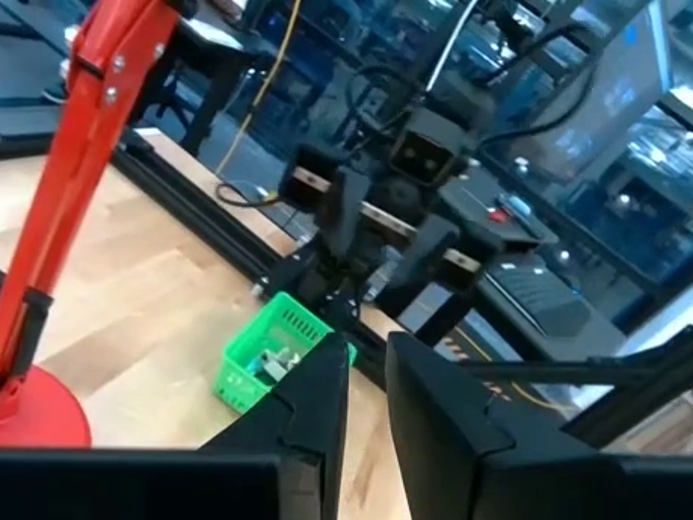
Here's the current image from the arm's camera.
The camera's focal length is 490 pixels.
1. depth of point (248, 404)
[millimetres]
In this image, the depth of point (248, 404) is roughly 462 millimetres.
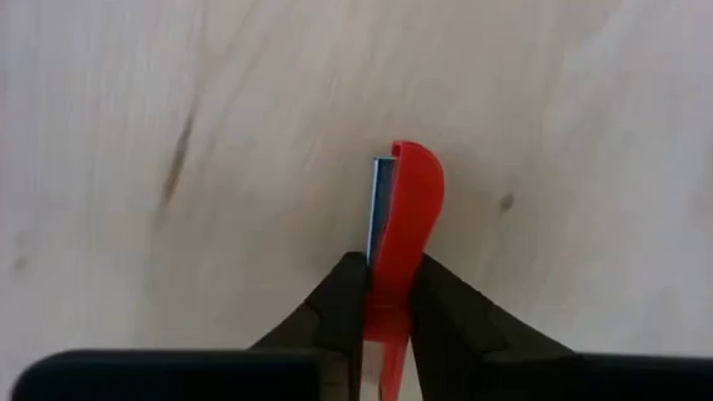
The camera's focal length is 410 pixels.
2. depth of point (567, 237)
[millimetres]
In this image, the depth of point (567, 237) is roughly 115 millimetres.
